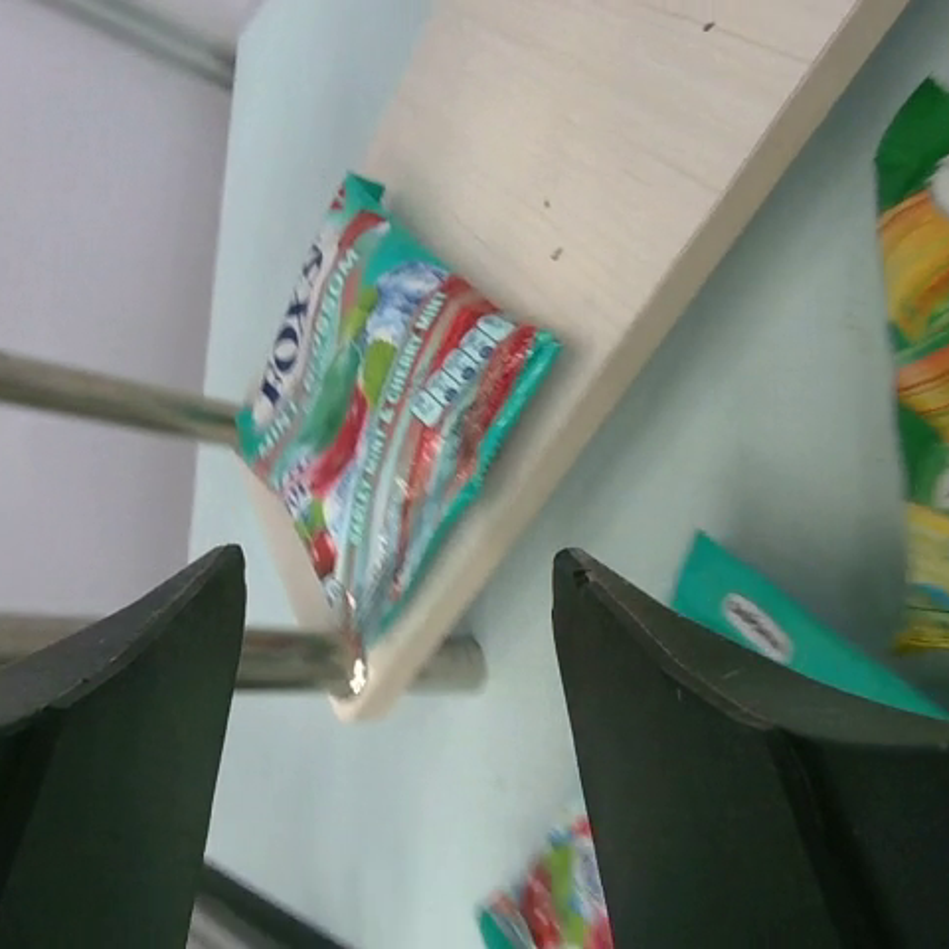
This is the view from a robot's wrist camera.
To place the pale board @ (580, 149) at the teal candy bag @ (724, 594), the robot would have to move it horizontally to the right in the image.
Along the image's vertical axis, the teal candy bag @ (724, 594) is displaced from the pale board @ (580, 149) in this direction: down.
